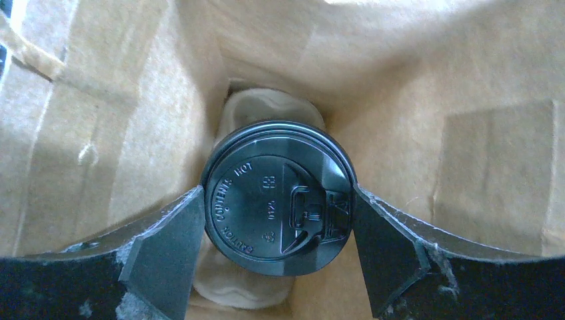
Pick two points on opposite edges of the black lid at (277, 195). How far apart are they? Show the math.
True span: about 8.2 cm
Edge pixels: (273, 275), (282, 121)
Span in the image = sqrt((282 - 273)^2 + (275 - 121)^2) = 154 px
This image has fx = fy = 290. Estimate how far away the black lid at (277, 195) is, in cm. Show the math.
Distance = focal length * true span / span in the image = 290 * 8.2 / 154 = 15.4 cm
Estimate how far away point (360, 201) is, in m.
0.129
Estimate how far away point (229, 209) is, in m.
0.147
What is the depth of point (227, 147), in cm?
14.6
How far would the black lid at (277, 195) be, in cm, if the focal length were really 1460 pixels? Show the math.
Distance = focal length * true span / span in the image = 1460 * 8.2 / 154 = 77.7 cm
